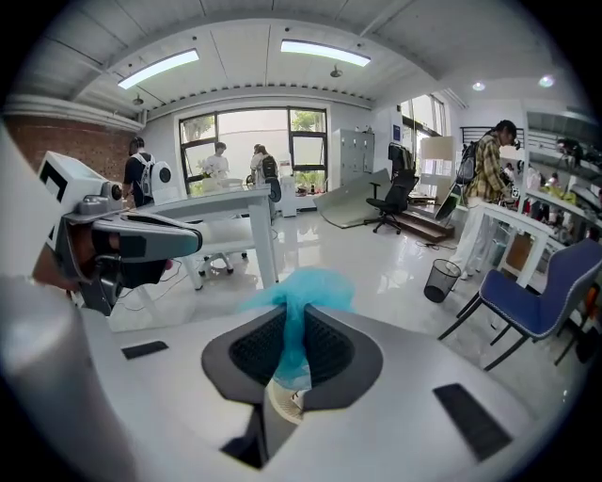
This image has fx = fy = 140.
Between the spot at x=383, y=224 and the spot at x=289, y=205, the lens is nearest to the spot at x=383, y=224.
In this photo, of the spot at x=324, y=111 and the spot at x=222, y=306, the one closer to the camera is the spot at x=222, y=306.
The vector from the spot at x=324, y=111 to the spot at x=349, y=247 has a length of 3.41 m.
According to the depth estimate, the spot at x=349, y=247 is 1.70 m from the camera.
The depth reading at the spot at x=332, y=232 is 2.12 m.
